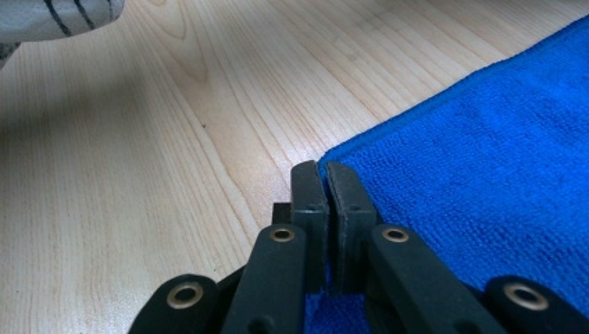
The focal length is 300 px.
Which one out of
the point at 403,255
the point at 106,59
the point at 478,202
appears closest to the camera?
the point at 403,255

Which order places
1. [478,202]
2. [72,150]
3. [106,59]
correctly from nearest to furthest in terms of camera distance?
[478,202]
[72,150]
[106,59]

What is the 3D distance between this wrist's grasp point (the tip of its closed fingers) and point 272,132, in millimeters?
36

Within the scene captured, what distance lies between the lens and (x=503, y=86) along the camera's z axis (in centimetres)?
13.5

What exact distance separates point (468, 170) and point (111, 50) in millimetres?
192

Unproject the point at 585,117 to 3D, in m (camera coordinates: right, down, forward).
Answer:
(0.101, -0.017, 0.104)

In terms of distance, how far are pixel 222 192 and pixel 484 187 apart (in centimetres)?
9.3

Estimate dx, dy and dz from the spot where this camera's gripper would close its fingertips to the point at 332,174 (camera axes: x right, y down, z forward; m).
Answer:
(0.003, -0.004, -0.019)

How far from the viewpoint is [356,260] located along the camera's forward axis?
75 mm

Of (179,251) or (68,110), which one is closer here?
(179,251)

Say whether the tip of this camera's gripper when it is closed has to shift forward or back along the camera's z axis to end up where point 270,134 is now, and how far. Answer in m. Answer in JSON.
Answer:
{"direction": "forward", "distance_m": 0.022}

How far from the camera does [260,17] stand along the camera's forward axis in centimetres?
17.6

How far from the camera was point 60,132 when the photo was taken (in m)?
0.147

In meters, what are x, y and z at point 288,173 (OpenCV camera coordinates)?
(-0.002, 0.003, 0.124)

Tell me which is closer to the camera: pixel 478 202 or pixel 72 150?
pixel 478 202

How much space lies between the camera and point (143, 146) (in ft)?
0.452

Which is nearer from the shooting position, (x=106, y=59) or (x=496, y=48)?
(x=496, y=48)

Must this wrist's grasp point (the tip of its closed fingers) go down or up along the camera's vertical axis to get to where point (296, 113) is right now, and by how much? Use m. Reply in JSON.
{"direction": "up", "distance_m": 0.031}

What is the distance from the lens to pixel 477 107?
13.1cm

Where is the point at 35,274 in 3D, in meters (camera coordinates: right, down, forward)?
(-0.097, 0.041, 0.113)

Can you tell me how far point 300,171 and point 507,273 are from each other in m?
0.065

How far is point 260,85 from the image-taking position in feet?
0.491

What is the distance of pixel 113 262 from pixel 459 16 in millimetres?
202

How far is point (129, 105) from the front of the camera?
15.1 centimetres

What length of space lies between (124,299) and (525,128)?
6.63 inches

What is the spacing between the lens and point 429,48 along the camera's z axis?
15.2 centimetres

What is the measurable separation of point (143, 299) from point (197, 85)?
100 mm
